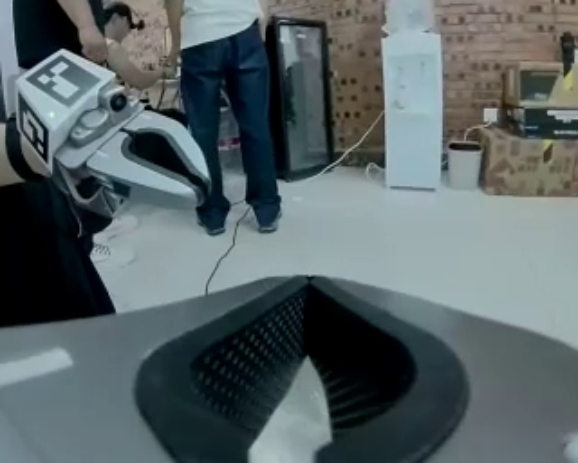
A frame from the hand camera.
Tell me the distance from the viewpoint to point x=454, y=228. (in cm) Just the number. 106.0
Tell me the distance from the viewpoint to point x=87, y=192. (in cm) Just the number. 22.9
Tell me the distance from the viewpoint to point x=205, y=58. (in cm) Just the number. 90.4
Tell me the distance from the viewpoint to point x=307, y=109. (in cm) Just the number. 170.6
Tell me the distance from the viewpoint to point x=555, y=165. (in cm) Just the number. 102.1
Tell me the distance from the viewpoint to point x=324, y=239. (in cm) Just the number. 114.3
